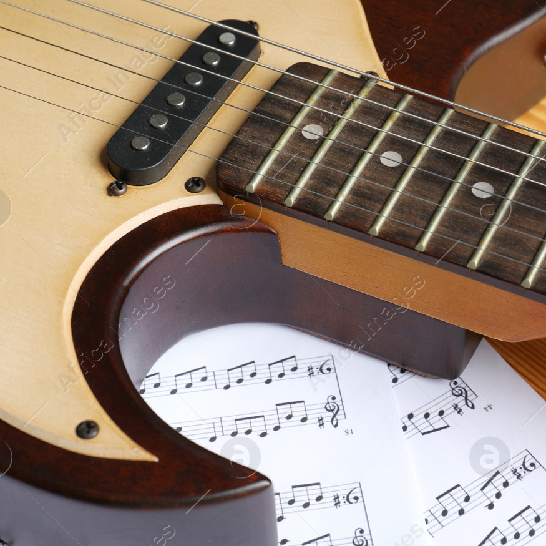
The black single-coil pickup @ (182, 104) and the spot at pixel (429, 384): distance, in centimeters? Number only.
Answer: 13.9
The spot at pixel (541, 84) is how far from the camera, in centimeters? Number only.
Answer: 55.4
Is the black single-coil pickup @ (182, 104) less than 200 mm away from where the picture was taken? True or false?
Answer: False
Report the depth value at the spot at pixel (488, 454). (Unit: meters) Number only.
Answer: 0.486
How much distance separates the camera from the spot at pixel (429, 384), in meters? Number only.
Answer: 0.504
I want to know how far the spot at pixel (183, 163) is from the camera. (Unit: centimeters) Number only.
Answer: 46.9
